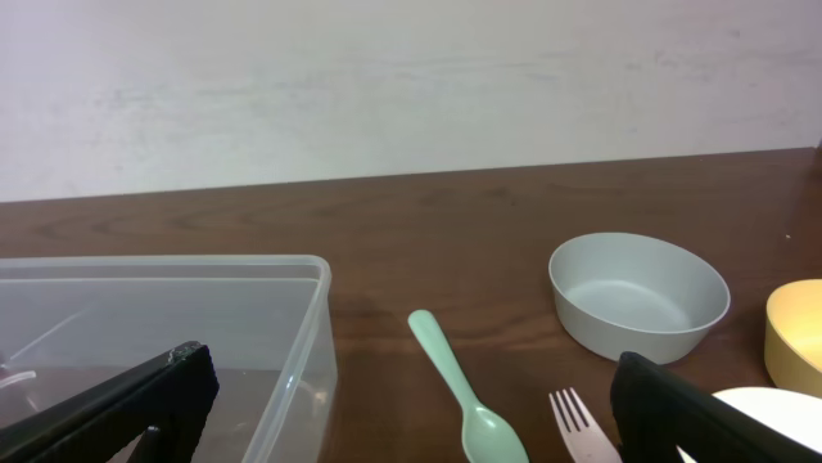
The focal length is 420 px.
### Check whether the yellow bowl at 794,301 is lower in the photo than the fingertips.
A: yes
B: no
B

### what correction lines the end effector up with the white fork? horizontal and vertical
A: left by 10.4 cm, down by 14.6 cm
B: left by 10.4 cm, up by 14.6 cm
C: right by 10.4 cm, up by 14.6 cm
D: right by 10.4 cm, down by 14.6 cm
D

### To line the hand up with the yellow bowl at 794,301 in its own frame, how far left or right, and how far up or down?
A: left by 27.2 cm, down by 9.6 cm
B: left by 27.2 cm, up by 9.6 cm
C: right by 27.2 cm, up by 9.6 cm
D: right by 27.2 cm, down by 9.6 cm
D

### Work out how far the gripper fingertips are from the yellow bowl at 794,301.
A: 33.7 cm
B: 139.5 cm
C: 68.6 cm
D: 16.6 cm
A

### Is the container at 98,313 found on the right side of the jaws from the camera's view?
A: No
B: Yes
A

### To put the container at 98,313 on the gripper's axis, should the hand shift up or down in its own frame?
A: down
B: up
A

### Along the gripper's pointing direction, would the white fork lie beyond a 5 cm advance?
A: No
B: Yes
B

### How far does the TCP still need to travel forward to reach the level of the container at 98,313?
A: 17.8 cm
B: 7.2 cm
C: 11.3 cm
A

